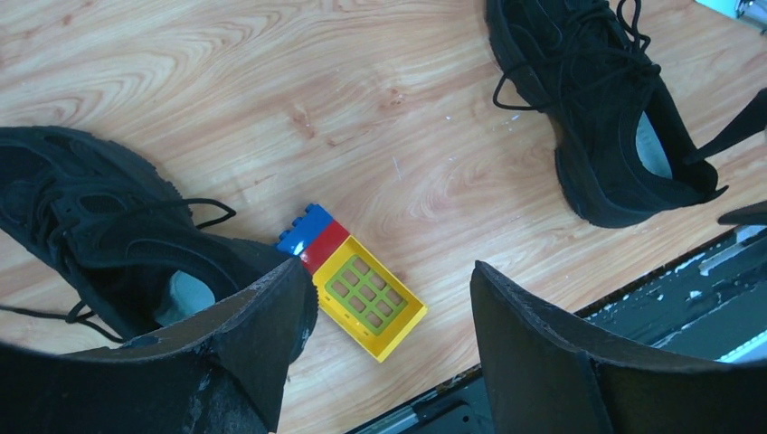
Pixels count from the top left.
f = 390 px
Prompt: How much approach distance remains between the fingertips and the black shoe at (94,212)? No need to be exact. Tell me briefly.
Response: About 3 inches.

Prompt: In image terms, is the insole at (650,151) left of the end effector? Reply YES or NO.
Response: NO

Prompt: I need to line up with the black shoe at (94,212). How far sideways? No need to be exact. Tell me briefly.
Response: That's 7 inches left.

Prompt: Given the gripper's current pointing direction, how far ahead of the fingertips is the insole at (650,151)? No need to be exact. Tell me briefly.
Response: 7 inches ahead.

